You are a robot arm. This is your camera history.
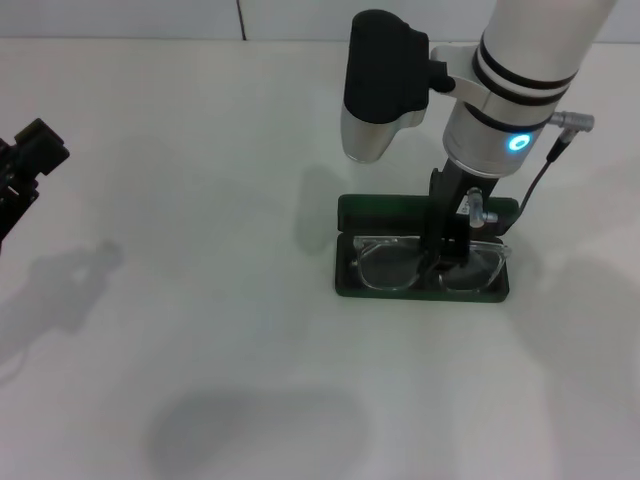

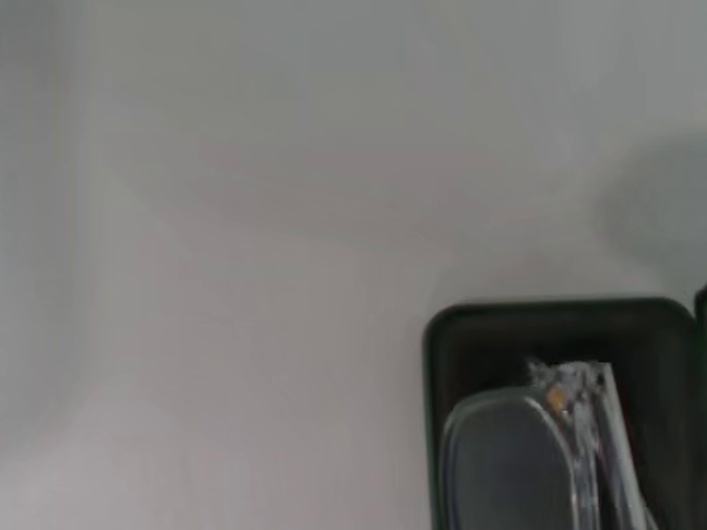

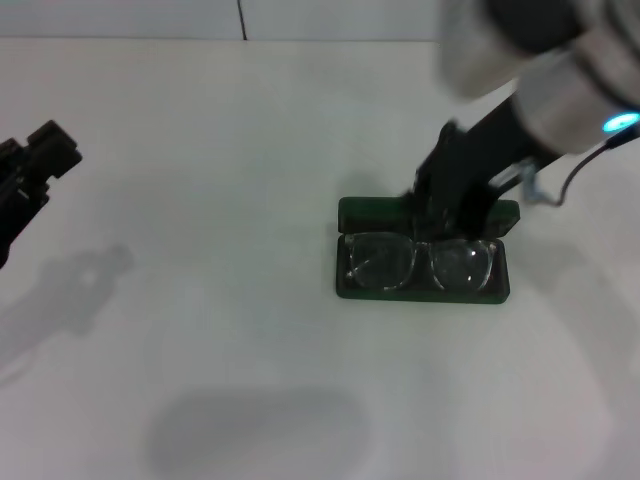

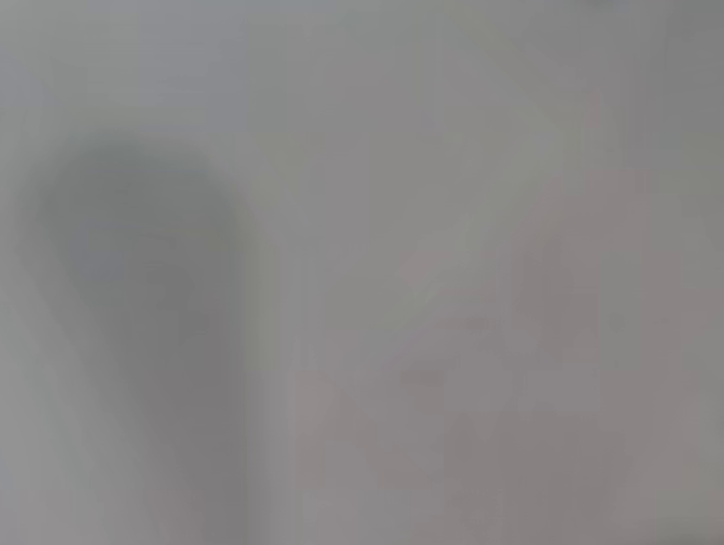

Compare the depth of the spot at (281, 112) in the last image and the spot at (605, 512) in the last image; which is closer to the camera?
the spot at (605, 512) in the last image
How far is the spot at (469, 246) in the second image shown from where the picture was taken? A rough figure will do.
0.25 m
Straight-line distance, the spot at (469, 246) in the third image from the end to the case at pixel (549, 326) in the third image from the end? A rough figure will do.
0.03 m
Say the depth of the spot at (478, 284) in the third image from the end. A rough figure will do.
0.25 m
